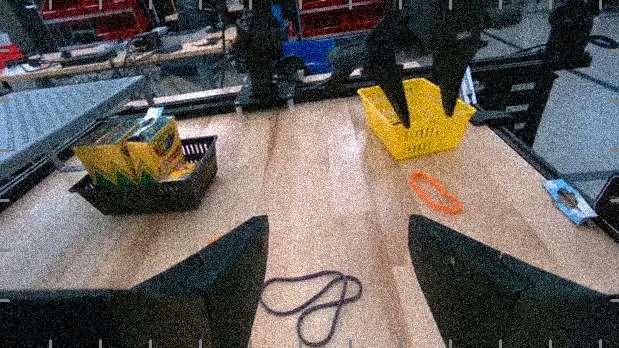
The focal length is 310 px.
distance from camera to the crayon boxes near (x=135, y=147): 0.344 m
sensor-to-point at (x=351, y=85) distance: 0.644 m
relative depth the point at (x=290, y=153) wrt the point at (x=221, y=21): -1.713 m
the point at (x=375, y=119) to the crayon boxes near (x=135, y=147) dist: 0.310 m
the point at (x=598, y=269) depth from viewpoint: 0.249 m
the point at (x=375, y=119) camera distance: 0.452 m
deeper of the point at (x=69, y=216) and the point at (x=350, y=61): The point at (x=69, y=216)
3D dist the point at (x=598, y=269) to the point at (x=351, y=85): 0.497 m
